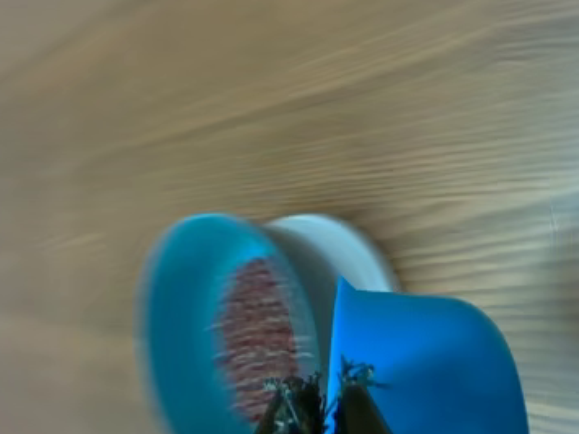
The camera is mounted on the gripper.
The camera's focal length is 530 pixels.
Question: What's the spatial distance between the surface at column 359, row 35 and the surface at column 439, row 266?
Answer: 17.6 centimeters.

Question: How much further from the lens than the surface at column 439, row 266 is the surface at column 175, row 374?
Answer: 5.9 centimeters.

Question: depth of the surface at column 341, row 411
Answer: 7.8 centimeters.

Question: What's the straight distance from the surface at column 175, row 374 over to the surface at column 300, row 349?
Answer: 10.8 centimeters.

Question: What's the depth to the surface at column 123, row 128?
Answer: 60.8 centimeters.

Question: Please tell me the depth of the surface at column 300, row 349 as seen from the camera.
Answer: 34.1 centimeters.

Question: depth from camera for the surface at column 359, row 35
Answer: 38.0 centimeters.

